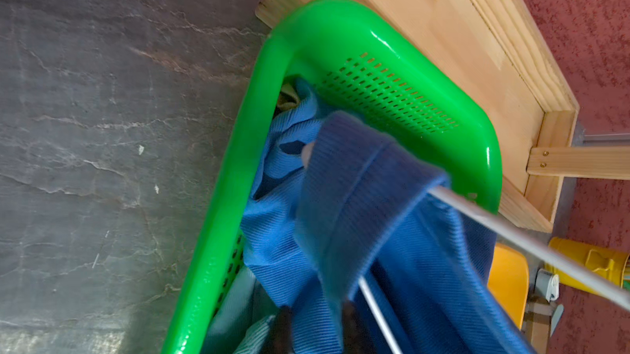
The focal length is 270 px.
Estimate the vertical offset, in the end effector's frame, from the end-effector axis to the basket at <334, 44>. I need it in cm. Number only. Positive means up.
7.6

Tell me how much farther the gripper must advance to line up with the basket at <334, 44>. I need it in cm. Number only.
13.5

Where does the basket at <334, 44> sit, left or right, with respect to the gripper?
right

